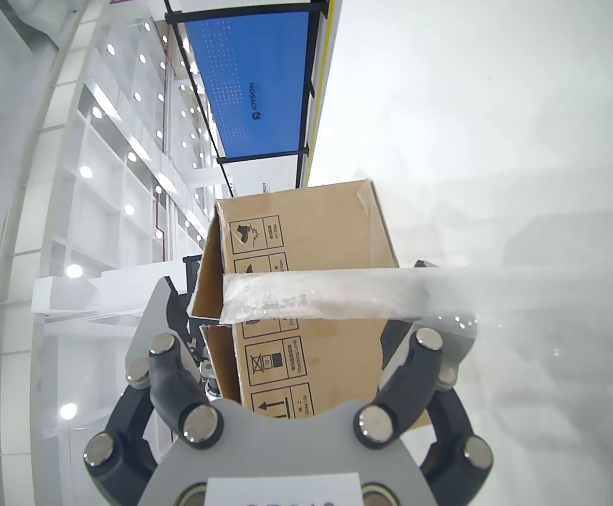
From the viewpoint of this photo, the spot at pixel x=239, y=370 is 18 cm away.
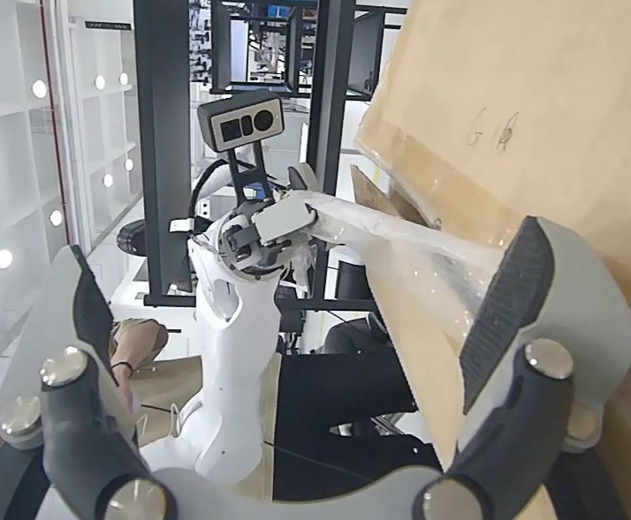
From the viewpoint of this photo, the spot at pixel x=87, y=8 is 405 cm away.
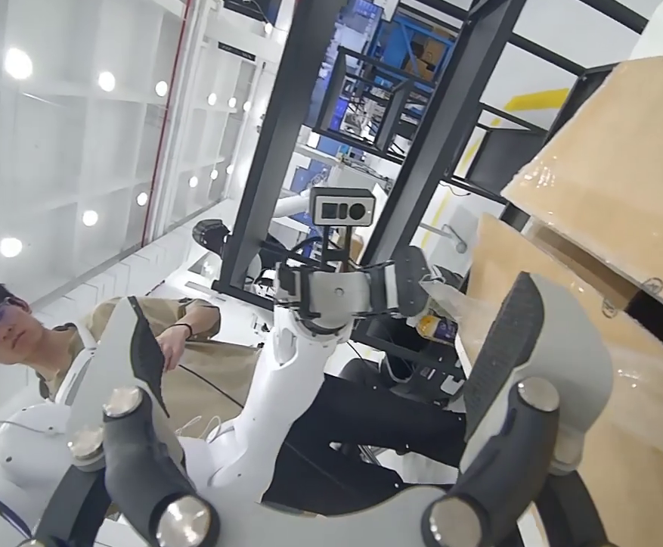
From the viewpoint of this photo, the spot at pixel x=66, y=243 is 449 cm away.
